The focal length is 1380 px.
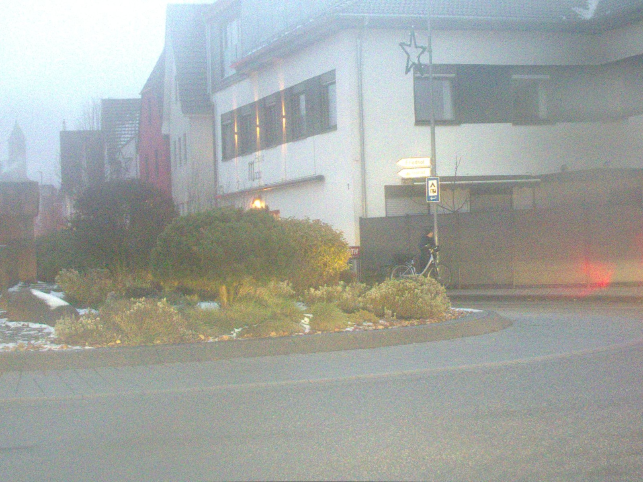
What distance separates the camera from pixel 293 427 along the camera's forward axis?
32.1ft

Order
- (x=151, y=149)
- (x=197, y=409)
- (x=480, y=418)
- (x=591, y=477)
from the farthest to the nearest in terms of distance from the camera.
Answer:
(x=151, y=149)
(x=197, y=409)
(x=480, y=418)
(x=591, y=477)

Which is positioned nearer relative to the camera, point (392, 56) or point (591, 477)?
point (591, 477)

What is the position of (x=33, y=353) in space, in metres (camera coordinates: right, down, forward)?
(-2.84, 1.10, 13.55)

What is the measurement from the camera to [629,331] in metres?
17.5

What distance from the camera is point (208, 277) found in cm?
1539

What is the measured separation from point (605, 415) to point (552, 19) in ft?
101

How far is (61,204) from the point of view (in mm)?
19657

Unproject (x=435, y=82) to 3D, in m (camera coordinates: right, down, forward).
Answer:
(3.23, -4.48, 39.04)

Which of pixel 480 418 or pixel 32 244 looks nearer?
pixel 480 418

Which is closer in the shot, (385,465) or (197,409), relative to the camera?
(385,465)

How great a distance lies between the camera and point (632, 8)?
38701 mm

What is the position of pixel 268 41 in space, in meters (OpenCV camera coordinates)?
(-1.83, -6.85, 47.51)

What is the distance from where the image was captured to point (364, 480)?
7.89 m

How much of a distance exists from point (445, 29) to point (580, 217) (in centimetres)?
803

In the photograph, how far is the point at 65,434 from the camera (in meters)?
9.73

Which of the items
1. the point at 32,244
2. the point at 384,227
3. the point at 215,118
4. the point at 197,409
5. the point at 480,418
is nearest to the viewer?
the point at 480,418

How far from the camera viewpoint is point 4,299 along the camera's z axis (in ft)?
57.0

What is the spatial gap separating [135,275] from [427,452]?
928 cm

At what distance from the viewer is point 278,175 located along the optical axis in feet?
151

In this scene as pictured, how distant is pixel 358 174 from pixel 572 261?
751 cm

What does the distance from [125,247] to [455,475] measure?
10.0 meters

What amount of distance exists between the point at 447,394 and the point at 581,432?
2162 mm
